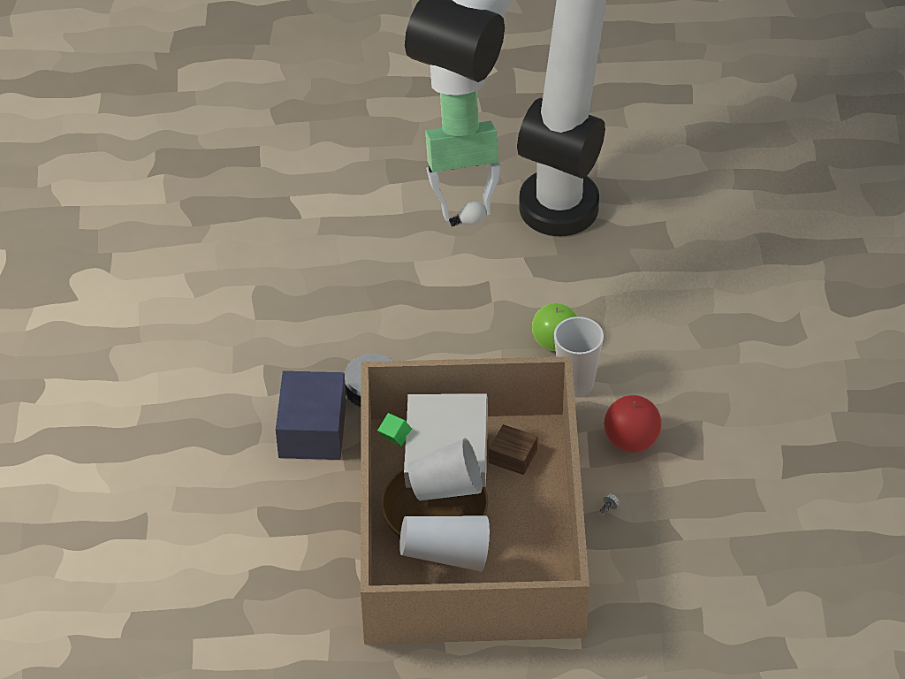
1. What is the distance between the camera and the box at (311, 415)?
The box at (311, 415) sits about 10.9 ft away.
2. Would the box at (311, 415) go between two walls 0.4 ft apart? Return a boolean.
true
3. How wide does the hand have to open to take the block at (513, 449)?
Close to 0.2 ft.
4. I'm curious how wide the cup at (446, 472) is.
Roughly 0.2 ft.
